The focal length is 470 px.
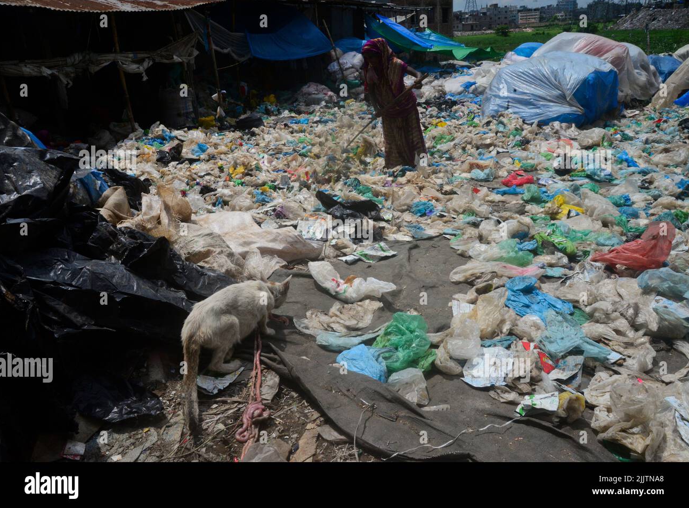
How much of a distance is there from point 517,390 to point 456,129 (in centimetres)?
781

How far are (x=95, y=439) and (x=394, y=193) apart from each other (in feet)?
14.2

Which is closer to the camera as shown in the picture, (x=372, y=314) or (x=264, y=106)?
(x=372, y=314)

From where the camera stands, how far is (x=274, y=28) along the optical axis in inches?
581

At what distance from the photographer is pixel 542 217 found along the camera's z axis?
5.33 metres

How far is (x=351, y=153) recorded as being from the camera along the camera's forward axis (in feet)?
24.9

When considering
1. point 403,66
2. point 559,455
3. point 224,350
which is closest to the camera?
point 559,455

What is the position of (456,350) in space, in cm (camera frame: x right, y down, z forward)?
(72, 62, 301)

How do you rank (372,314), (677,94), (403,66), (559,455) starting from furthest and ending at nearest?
(677,94), (403,66), (372,314), (559,455)

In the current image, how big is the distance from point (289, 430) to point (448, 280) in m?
2.15

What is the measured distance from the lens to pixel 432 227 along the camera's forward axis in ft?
17.3

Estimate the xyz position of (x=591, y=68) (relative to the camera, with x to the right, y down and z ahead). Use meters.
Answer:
(5.13, -3.86, 9.72)

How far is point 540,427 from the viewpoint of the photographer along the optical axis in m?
2.49

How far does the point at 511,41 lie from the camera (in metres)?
37.3

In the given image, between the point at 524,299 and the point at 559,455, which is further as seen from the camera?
the point at 524,299

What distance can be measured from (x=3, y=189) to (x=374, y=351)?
2.54 m

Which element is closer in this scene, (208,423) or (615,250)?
(208,423)

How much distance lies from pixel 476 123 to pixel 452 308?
744 centimetres

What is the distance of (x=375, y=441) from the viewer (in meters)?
2.39

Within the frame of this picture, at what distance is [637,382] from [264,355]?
2.26 m

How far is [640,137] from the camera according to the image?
8724 millimetres

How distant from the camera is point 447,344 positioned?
3057 millimetres
